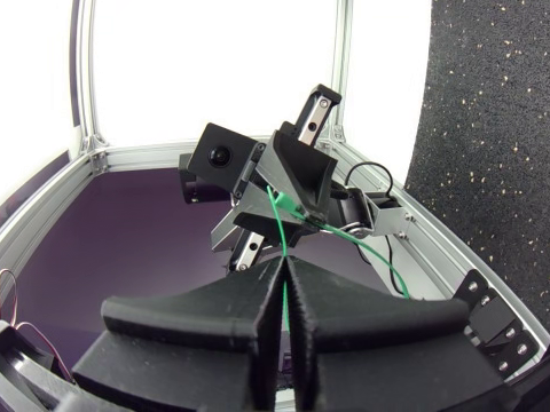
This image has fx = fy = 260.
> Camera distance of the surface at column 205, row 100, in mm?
about 676 mm
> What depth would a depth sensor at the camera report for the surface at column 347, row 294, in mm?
about 59 mm
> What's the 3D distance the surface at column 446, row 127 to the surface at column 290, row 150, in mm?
about 309 mm
